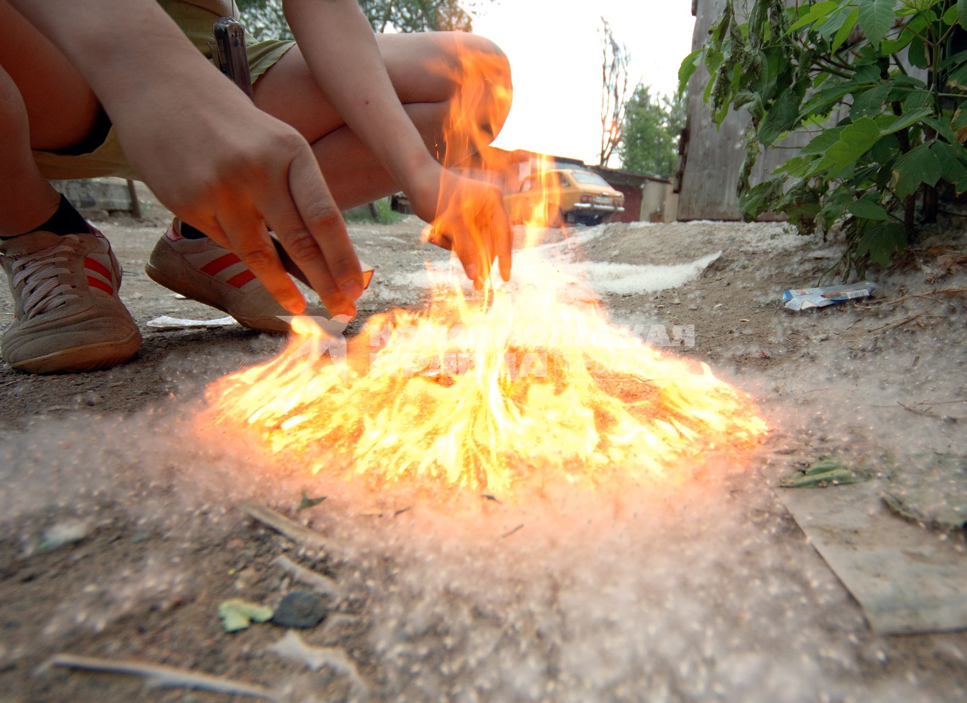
Query: How far back from the lens is the large flame at (485, 375), in cm? A rough figure will do. Number only.
Result: 55
Query: distance camera the crumpled cigarette pack
In cm, please. A rough figure will do. Number only.
Result: 74
Query: Which is further into the scene, the spot at (242, 182) or the spot at (376, 88)?
Result: spot at (376, 88)
Query: Let me know the depth of the spot at (175, 273). In cm, please. A rough figure will do. Number only.
Result: 72
Query: Guess how far the black sock at (64, 221) is from the lens. In cm, please. A rough figure will do. Number only.
Result: 63
Query: Kindly provide the distance between the spot at (684, 503) and the large flame at (485, 375). In cm, please. A rough figure will do. Number only.
Result: 20
